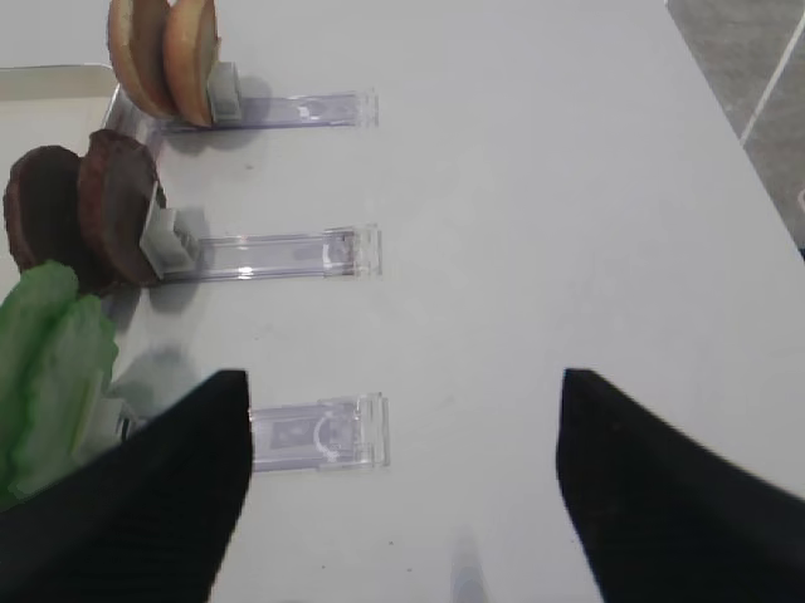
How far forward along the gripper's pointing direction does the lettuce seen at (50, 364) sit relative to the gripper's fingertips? 118 mm
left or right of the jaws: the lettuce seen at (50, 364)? left
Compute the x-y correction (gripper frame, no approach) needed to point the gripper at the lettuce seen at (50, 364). 143 mm left and 56 mm down
